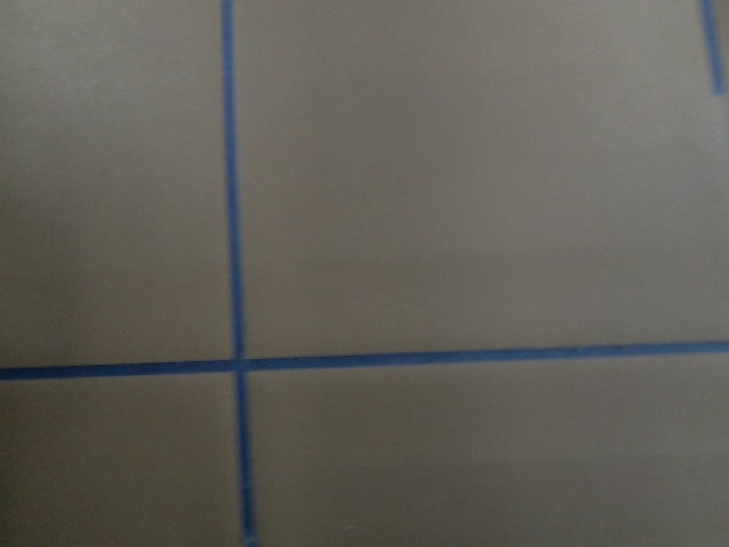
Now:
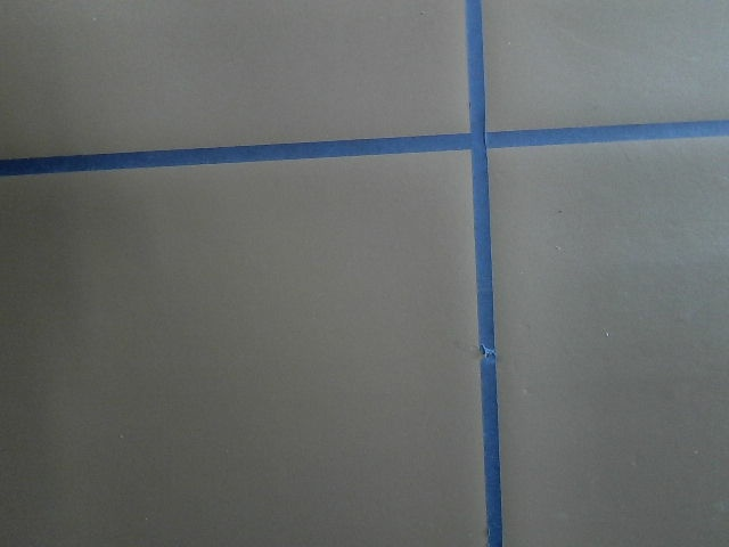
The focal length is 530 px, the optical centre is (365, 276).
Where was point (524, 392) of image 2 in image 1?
out of view
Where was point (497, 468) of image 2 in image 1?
out of view
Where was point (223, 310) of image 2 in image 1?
out of view
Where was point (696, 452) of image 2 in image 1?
out of view
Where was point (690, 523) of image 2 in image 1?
out of view
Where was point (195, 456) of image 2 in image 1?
out of view
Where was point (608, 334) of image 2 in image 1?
out of view
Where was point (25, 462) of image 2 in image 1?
out of view
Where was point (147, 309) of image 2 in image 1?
out of view
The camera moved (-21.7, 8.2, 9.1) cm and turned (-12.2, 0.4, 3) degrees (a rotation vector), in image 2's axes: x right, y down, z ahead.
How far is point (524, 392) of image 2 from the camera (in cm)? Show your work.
In image 1: out of view, so can't triangulate
Depth by eye ≈ 33.6 cm
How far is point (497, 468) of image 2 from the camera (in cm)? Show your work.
In image 1: out of view, so can't triangulate
Depth by eye ≈ 33.9 cm
